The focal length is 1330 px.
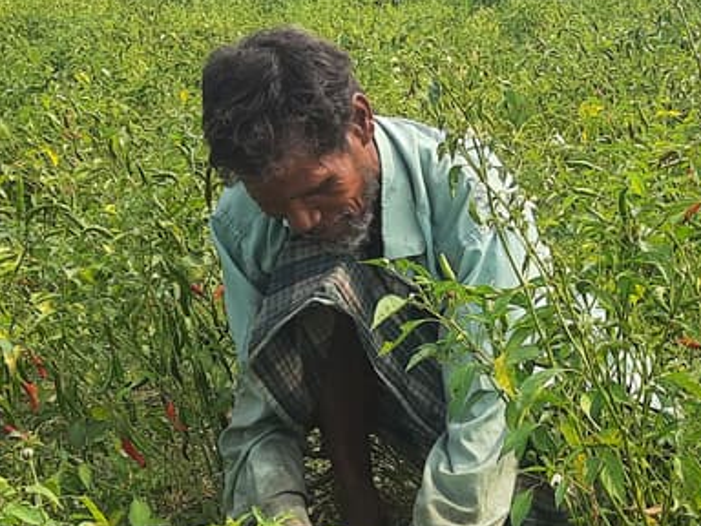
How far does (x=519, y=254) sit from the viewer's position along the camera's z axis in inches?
96.9

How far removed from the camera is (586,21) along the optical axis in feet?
27.5

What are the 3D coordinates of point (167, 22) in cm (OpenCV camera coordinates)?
(-145, -190, 1053)

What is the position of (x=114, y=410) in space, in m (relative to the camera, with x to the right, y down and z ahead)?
(-0.51, 0.32, 2.86)

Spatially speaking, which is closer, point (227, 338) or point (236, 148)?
point (236, 148)

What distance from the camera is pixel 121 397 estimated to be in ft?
9.62

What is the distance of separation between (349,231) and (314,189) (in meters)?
0.20

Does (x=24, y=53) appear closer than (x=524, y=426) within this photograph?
No

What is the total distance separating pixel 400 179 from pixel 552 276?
69 cm

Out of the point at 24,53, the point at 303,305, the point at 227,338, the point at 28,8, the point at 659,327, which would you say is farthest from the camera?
the point at 28,8

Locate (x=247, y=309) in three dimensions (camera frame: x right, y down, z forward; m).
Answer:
(-0.21, 0.10, 2.77)

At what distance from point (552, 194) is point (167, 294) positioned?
865 millimetres

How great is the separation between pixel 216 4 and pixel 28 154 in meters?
9.29

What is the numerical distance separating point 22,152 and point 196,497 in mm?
2109

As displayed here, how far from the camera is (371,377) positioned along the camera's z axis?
2.74 m

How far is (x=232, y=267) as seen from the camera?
110 inches

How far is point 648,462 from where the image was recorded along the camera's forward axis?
2076 millimetres

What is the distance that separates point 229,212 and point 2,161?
6.98 feet

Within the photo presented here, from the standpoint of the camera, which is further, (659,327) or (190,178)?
(190,178)

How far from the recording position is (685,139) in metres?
3.43

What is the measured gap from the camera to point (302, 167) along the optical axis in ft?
7.77

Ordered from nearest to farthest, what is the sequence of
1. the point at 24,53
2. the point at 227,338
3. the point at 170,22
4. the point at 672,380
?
the point at 672,380 < the point at 227,338 < the point at 24,53 < the point at 170,22

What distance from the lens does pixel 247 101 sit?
7.67 feet
